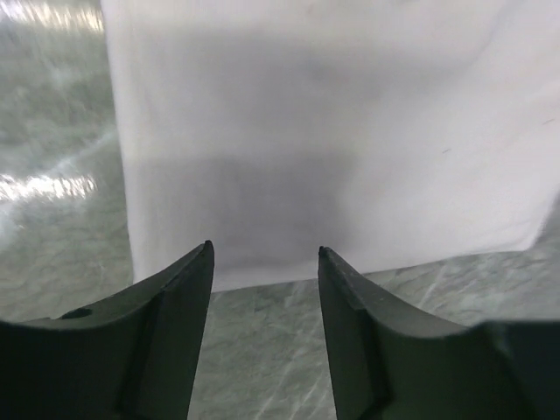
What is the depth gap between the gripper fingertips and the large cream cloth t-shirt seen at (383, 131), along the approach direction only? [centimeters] 6.6
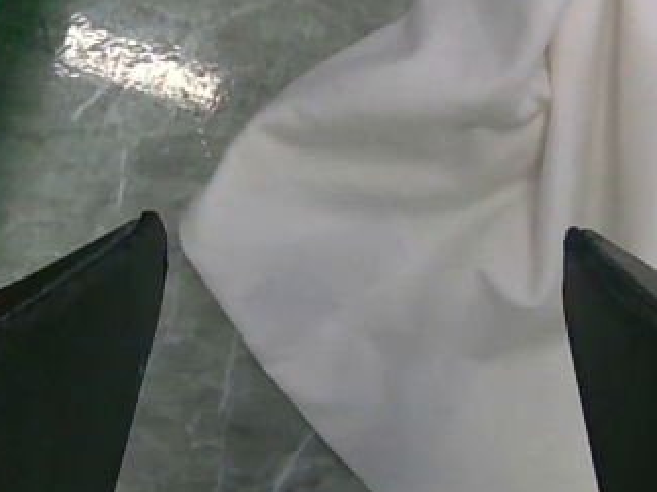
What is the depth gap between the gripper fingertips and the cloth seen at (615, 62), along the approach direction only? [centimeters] 12.8
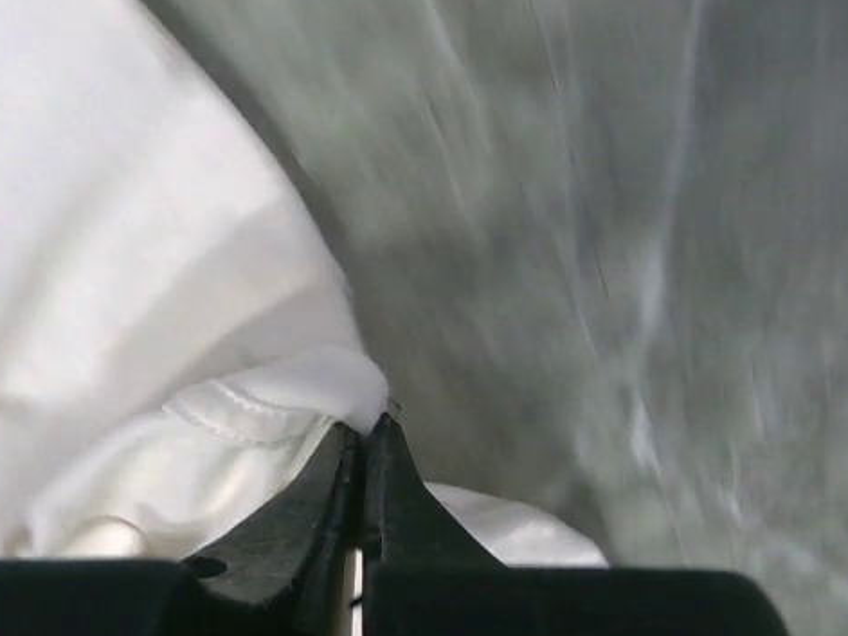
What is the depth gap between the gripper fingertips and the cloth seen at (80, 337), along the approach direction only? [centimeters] 4.5
